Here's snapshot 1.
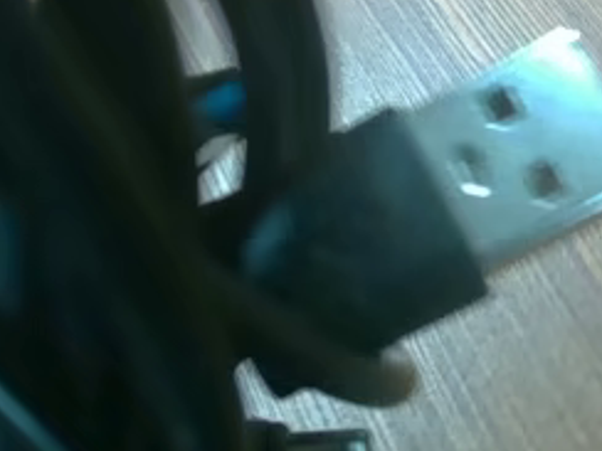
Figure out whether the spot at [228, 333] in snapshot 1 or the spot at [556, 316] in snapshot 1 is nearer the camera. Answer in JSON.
{"value": "spot at [228, 333] in snapshot 1"}
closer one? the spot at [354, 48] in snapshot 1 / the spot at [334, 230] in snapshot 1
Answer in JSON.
{"value": "spot at [334, 230] in snapshot 1"}
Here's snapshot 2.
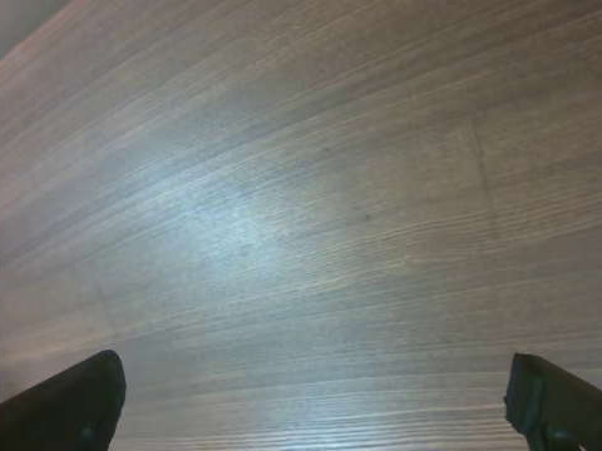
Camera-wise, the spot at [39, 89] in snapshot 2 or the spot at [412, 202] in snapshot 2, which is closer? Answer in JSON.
{"value": "spot at [412, 202] in snapshot 2"}
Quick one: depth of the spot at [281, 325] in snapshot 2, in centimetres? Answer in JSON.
{"value_cm": 39.1}
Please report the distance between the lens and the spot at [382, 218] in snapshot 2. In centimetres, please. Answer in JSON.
{"value_cm": 33.7}
